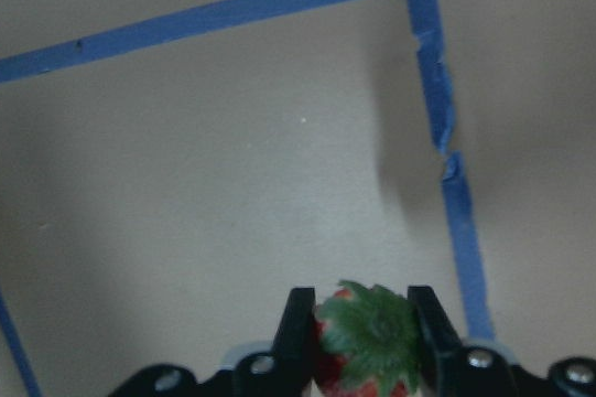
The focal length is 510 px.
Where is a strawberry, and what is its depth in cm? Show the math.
Location: (367, 330)
Endpoints: (317, 339), (418, 339)
Size in the image = 418 - 317 = 101 px
True size ~ 2.7 cm
Distance from the camera = focal length * true size / size in the image = 510 * 2.7 / 101 = 13.6 cm
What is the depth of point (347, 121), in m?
0.187
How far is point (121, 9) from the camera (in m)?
0.198
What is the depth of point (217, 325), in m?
0.227
